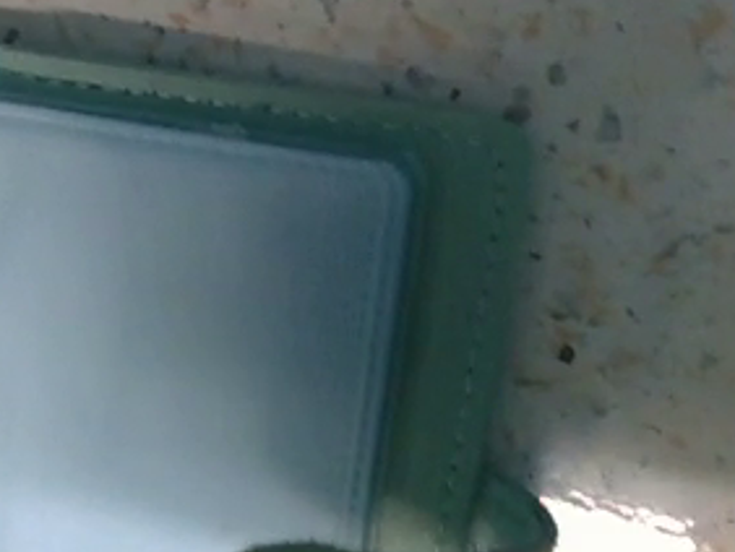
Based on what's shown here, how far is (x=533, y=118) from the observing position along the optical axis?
0.360 feet

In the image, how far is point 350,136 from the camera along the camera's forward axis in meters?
0.111

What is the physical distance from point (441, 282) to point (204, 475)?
3.5 centimetres

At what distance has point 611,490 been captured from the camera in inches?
4.66

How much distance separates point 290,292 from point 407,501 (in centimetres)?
2.8

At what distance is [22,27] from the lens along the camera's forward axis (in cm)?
11.7

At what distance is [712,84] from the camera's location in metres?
0.106

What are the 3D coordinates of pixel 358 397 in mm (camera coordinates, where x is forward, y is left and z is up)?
(111, 1, -13)

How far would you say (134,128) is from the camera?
0.108 metres

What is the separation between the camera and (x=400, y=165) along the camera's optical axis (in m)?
0.109

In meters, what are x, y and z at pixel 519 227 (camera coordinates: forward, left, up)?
(0.111, -0.017, 0.005)

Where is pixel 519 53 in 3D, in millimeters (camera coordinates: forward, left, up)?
(108, -16, 23)

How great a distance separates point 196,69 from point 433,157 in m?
0.028

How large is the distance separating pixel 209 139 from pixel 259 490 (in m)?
0.039

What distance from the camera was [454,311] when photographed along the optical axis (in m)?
0.111

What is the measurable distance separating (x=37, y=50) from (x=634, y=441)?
0.081 m

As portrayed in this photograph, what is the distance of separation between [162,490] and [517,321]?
0.147ft

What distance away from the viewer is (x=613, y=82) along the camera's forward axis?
0.107 metres
